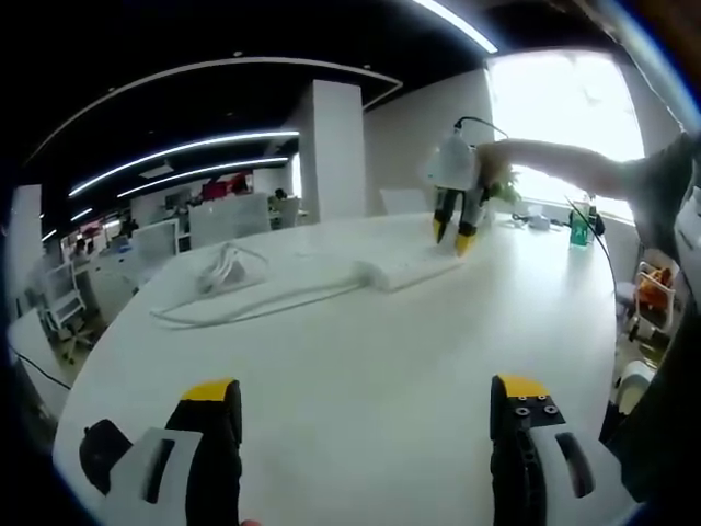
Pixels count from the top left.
From the white bench seen at column 362, row 373 to the surface at column 418, row 450 it is 0.079 m.
Depth-wise, of the surface at column 391, row 415 and the white bench seen at column 362, row 373, the nearer is the surface at column 391, row 415.
The real-world distance between the surface at column 229, row 124 and the surface at column 377, row 250 is approximately 4.394 m.
Comparing the surface at column 405, row 336 with the surface at column 315, row 365, the object at greater depth is the surface at column 405, row 336.
A string stretched from the surface at column 405, row 336 to the surface at column 341, row 466 would measure 0.137 m.
